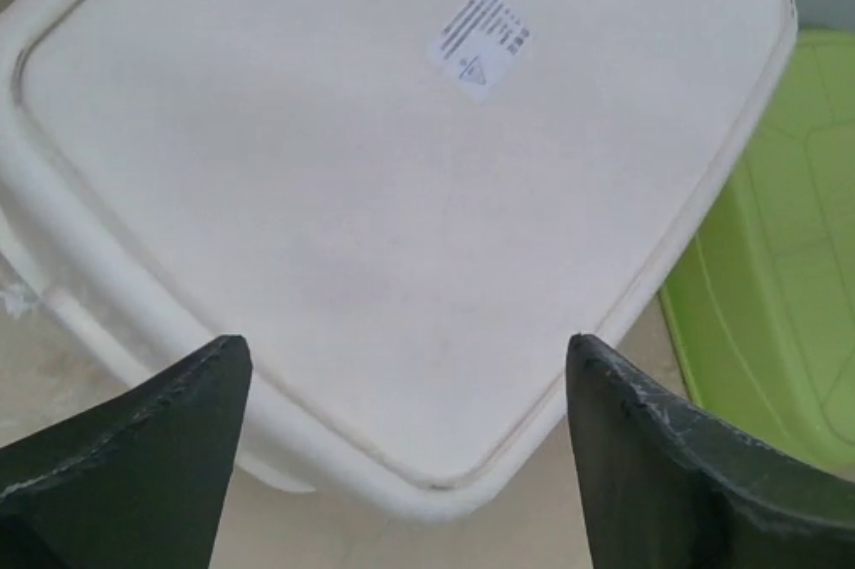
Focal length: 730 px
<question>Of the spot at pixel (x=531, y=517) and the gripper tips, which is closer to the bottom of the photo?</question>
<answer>The spot at pixel (x=531, y=517).</answer>
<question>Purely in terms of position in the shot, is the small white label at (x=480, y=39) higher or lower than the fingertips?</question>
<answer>Higher.</answer>
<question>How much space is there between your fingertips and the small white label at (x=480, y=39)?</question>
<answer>17.6 cm.</answer>
